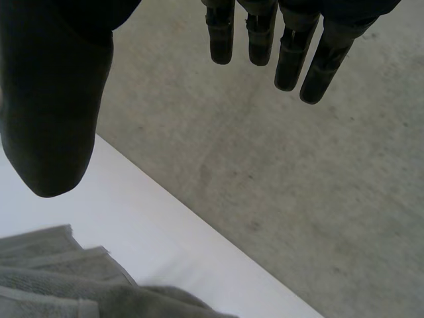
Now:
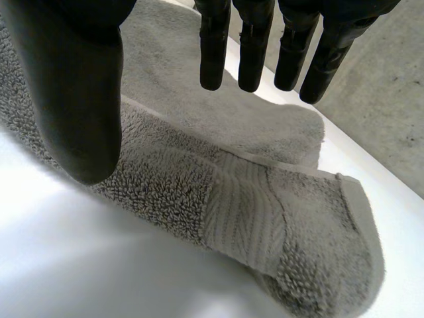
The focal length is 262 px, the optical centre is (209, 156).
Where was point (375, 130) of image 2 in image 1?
[228, 218]
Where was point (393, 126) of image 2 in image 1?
[241, 213]
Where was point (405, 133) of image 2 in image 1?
[250, 219]
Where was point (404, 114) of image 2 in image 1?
[247, 203]
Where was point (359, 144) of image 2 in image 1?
[218, 231]
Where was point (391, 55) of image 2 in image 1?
[229, 154]
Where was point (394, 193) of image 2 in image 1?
[247, 281]
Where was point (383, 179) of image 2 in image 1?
[238, 267]
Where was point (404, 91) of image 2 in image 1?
[243, 184]
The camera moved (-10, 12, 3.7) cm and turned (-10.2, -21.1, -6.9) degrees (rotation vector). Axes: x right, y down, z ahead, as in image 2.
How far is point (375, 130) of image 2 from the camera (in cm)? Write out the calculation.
Same point in image 1: (228, 218)
Lens distortion: small
Corrected for the turn = (228, 218) rotated by (10.2, 21.1, 6.9) degrees = (325, 181)
Parallax in y = 181 - 130 = 51 px
Pixels from centre = 181 - 156 = 25 px
Depth = (focal length * move down - pixels from centre * move ahead) / parallax = (262 * 12 - 25 * 3.7) / 51 = (3144 - 92.5) / 51 = 3051.5 / 51 = 59.8 cm
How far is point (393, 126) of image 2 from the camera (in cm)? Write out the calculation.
Same point in image 1: (241, 213)
Lens distortion: small
Corrected for the turn = (241, 213) rotated by (10.2, 21.1, 6.9) degrees = (341, 179)
Parallax in y = 179 - 126 = 53 px
Pixels from centre = 179 - 156 = 23 px
Depth = (focal length * move down - pixels from centre * move ahead) / parallax = (262 * 12 - 23 * 3.7) / 53 = (3144 - 85.1) / 53 = 3058.9 / 53 = 57.7 cm
